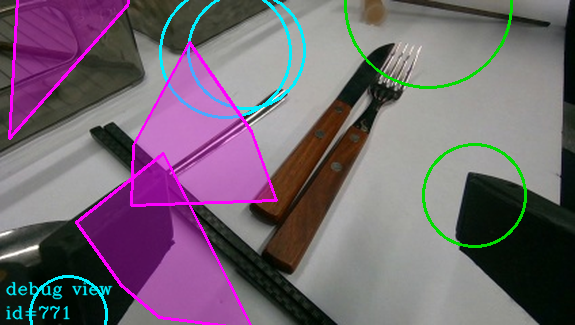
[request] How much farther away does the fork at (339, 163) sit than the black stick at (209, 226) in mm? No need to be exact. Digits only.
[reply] 25
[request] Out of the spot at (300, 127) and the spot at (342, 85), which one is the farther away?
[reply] spot at (342, 85)
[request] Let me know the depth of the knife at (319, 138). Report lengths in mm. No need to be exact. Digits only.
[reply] 171
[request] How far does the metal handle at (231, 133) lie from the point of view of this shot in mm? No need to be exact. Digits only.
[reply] 179
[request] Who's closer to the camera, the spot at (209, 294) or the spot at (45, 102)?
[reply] spot at (209, 294)
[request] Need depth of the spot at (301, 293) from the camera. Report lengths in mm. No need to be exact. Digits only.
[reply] 123
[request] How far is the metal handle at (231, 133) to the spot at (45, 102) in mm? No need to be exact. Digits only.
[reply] 97
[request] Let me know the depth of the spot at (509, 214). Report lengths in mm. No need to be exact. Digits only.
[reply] 68
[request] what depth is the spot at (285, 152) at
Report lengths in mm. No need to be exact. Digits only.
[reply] 175
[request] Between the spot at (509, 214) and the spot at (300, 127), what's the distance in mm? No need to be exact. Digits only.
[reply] 133
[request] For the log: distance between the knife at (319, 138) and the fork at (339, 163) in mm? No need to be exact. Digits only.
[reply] 20
